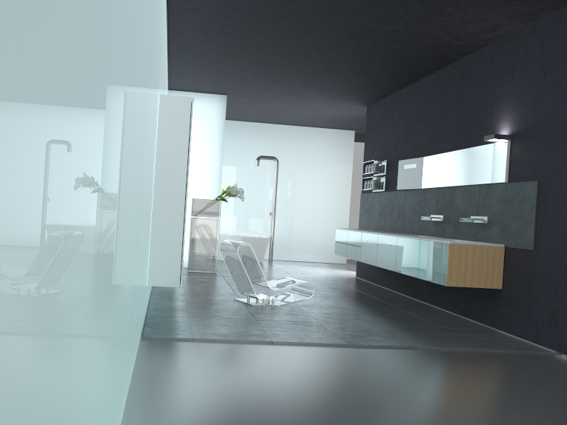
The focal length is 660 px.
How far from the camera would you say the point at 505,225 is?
27.3 feet

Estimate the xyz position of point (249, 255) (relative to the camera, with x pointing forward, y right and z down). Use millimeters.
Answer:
(9148, -477, 595)

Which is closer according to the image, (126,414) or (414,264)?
(126,414)

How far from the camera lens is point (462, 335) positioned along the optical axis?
306 inches

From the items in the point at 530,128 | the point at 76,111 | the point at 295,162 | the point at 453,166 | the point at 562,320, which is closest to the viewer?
the point at 76,111

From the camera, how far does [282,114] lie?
16.5 meters

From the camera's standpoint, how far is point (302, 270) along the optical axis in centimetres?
1542

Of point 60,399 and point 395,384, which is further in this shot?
point 395,384

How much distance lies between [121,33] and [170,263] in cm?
546

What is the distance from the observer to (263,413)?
14.0ft

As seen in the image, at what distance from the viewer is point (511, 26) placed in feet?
27.0

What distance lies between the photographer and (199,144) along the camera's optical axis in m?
14.0

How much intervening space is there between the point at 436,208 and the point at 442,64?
2256mm

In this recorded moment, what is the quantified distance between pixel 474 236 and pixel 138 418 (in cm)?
629

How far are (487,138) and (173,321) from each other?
4.60 meters

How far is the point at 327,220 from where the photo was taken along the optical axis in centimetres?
1847

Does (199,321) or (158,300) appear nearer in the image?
(199,321)

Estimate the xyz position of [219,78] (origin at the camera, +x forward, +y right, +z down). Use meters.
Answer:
(12.43, -1.22, -2.55)

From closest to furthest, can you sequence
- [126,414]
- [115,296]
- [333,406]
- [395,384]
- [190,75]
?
1. [115,296]
2. [126,414]
3. [333,406]
4. [395,384]
5. [190,75]

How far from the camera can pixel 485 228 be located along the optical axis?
8.83 m

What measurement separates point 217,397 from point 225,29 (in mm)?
5959

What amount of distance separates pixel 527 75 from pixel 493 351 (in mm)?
3392

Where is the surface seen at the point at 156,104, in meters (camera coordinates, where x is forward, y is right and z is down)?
(6.57, -1.28, -1.09)
